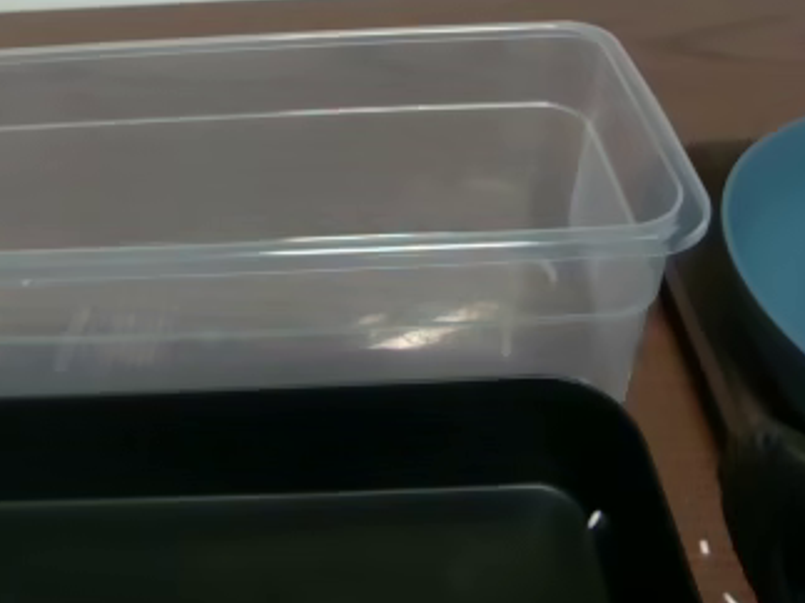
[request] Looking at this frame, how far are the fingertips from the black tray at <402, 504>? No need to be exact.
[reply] 7 inches
